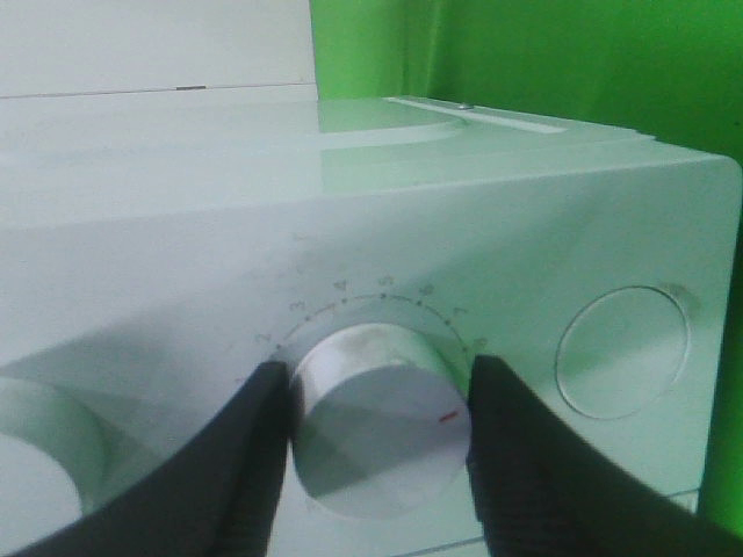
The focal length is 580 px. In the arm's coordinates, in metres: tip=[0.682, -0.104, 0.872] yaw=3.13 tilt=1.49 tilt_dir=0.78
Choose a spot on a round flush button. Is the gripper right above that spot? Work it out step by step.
Round flush button: pixel (622, 353)
Going straight down, the gripper lands at: (373, 407)
Error right in the picture: about -0.007 m, after correcting for the viewing angle (in raw pixels, the point is right of the landing spot)
Error up in the picture: about -0.008 m, after correcting for the viewing angle (in raw pixels, the point is above the landing spot)
Picture right, in the arm's axes = (cos(yaw), sin(yaw)) = (cos(3.13), sin(3.13)) = (-1.000, 0.012)
Picture up, in the arm's axes = (-sin(yaw), cos(yaw)) = (-0.012, -1.000)
Move = error right * picture right + error up * picture up = -0.007 * (-1.000, 0.012) + (-0.008) * (-0.012, -1.000) = (0.007, 0.008) m
Target = tip + move = (0.682, -0.104) + (0.007, 0.008) = (0.689, -0.096) m
Length of the move = sqrt(0.007^2 + 0.008^2) = 0.011 m
Lined up (within 0.02 m)? 0.011 < 0.02, so yes
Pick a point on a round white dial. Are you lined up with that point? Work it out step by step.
Round white dial: pixel (373, 429)
Going straight down, the gripper lands at: (373, 407)
Error right in the picture: about 0.005 m
Error up in the picture: about 0.009 m, after correcting for the viewing angle (in raw pixels, the point is below the landing spot)
Picture right, in the arm's axes = (cos(yaw), sin(yaw)) = (cos(3.13), sin(3.13)) = (-1.000, 0.012)
Picture up, in the arm's axes = (-sin(yaw), cos(yaw)) = (-0.012, -1.000)
Move = error right * picture right + error up * picture up = 0.005 * (-1.000, 0.012) + 0.009 * (-0.012, -1.000) = (-0.005, -0.009) m
Target = tip + move = (0.682, -0.104) + (-0.005, -0.009) = (0.677, -0.113) m
Length of the move = sqrt((-0.005)^2 + (-0.009)^2) = 0.010 m
Lined up (within 0.02 m)? 0.010 < 0.02, so yes
